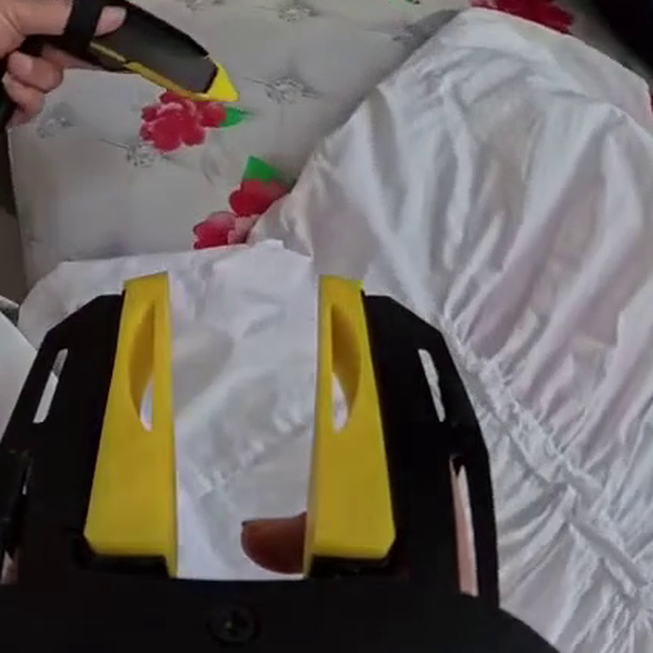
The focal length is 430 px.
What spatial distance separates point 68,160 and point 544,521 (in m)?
0.456

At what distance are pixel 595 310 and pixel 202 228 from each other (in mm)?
291

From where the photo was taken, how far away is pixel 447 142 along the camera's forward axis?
1.082 ft

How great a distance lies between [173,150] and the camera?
0.324 metres

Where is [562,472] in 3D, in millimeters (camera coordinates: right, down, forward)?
(155, 93, 257)

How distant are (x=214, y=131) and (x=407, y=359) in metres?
0.313

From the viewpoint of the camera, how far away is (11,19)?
0.420ft

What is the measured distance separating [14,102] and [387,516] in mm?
241

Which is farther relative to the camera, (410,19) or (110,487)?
(410,19)

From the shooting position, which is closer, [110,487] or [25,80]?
[110,487]

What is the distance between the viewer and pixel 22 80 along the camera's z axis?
15.6 centimetres

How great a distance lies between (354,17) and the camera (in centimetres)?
38.8

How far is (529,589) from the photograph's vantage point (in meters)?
0.233

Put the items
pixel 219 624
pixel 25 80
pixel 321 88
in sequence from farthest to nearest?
pixel 321 88
pixel 25 80
pixel 219 624

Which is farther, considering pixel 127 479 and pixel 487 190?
pixel 487 190

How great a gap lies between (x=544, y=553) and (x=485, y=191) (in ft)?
0.820

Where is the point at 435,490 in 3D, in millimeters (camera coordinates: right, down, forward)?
(20, 28, 73)

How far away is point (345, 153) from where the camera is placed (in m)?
0.317

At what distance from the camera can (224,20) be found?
38.4 centimetres

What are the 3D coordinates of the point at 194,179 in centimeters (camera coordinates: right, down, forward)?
(-10.1, -11.6, 31.5)

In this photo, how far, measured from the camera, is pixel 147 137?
0.326 m

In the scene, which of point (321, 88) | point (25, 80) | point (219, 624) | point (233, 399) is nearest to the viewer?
point (219, 624)

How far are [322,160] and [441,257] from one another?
0.113 meters
